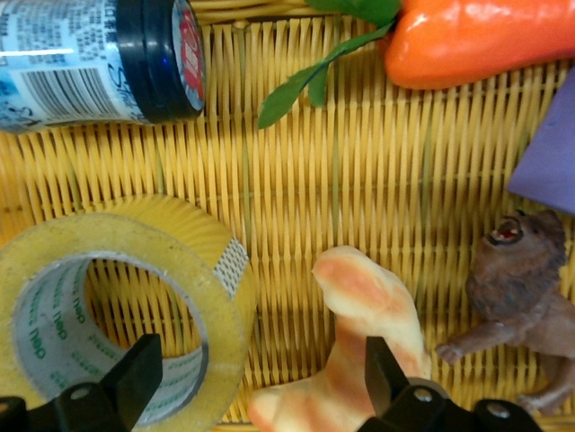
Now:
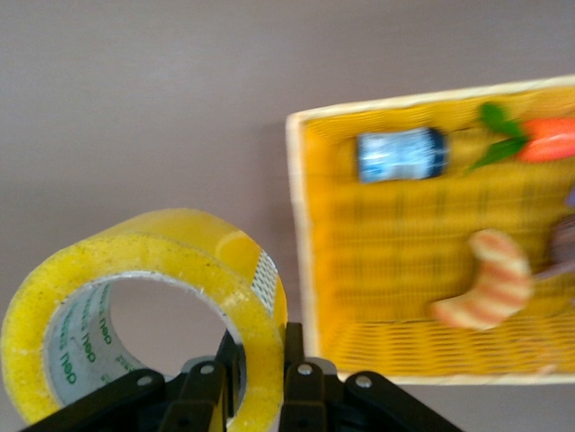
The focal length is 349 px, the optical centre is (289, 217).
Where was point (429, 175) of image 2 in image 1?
[146, 111]
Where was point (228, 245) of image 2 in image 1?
moved
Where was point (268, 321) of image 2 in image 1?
moved
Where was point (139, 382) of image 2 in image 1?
on the gripper
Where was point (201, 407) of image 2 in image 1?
on the gripper
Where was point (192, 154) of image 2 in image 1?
out of view
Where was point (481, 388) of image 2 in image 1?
out of view
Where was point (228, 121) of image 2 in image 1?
out of view
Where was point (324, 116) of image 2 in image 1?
out of view
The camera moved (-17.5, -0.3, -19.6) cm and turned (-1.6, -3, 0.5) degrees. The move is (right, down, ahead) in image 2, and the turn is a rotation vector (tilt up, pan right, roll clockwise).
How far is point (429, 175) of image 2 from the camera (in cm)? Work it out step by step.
In image 1: (146, 111)
Lens distortion: small
Corrected for the turn = (146, 111) rotated by (1.6, 3, -0.5) degrees = (165, 104)
Parallax in x = 165 - 429 = -264 px
Pixels from centre = 165 - 289 = -124 px
Depth = (focal length * move right - pixels from centre * move ahead) / parallax = (349 * (-17.5) - (-124) * (-19.6)) / (-264) = (-6107.5 - 2430.4) / (-264) = -8537.9 / (-264) = 32.3 cm
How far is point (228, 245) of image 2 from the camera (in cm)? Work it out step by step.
In image 1: it moved, so can't triangulate
Depth: about 13.5 cm
